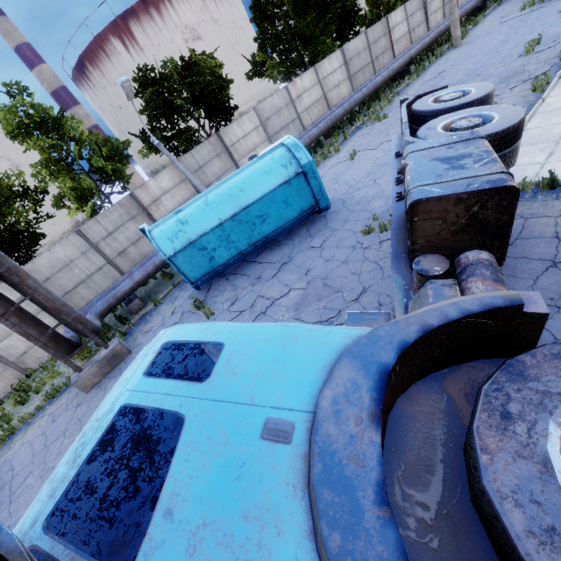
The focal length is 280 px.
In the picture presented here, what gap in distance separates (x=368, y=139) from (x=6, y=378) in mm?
19923

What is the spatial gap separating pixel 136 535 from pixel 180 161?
1541cm

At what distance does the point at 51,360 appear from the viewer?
12.6m

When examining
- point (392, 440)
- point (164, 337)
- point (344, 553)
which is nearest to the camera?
point (344, 553)

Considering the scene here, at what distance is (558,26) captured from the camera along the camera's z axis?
42.0 ft

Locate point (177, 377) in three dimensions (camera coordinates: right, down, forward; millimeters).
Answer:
(-1054, 991, 2869)

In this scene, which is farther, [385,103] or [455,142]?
[385,103]

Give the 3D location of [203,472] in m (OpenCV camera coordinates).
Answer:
(-0.40, 0.99, 1.45)

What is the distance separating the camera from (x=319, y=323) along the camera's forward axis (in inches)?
250

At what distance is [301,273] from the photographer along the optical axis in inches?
320

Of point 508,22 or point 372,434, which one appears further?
point 508,22

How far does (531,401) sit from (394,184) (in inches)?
158

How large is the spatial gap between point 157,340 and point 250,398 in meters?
1.19

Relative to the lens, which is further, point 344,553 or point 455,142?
point 455,142

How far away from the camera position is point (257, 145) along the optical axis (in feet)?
56.0

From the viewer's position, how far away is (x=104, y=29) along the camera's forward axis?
64.7 meters

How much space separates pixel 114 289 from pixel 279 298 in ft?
27.5

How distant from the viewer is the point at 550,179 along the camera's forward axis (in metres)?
5.83

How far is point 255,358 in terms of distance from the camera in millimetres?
1896

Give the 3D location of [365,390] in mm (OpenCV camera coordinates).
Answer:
(434, 565, 1439)

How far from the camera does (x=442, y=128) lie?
4172 mm

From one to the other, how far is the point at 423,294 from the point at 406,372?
3.25 feet

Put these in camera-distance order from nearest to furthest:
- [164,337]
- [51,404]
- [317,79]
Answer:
[164,337], [51,404], [317,79]
